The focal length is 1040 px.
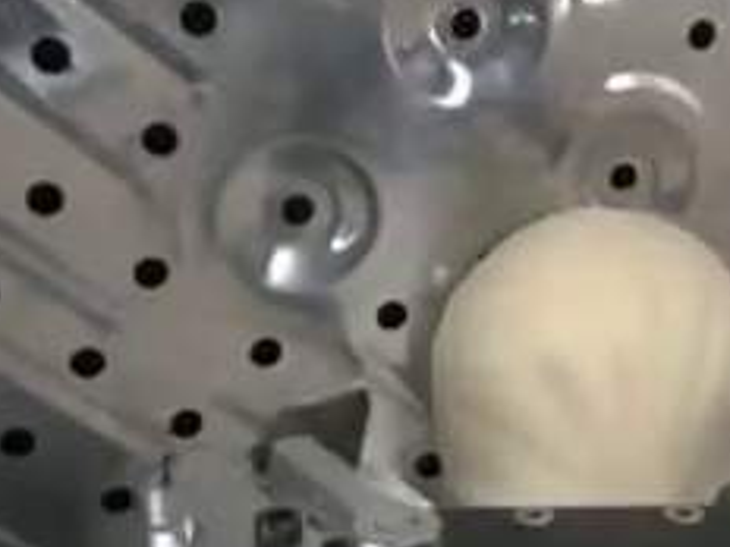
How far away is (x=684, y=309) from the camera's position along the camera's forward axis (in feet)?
0.73

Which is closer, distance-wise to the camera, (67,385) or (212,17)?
(212,17)

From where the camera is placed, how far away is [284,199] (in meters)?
0.22

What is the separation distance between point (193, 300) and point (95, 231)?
0.02 m

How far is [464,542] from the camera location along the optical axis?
0.532 feet

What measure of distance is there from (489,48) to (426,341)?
0.219 feet

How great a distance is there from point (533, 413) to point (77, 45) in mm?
117

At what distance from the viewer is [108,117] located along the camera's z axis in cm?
20.6

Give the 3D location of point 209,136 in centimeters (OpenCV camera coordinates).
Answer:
(-3.0, -2.7, 21.0)

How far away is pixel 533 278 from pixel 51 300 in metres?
0.10

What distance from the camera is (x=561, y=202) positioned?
0.738 ft

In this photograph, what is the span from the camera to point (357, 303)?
22.8 centimetres

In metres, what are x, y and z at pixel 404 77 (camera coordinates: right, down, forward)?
(0.008, -0.040, 0.210)

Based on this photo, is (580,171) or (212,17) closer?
(212,17)

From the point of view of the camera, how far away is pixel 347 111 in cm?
21.1

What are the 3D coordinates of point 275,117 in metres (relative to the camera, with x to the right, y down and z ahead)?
(-0.017, -0.031, 0.210)

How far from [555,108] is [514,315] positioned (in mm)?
47

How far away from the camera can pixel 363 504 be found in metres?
0.17

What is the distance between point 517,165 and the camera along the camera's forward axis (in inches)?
8.67

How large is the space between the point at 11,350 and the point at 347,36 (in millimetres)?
92

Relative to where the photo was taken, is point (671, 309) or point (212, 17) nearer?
point (212, 17)
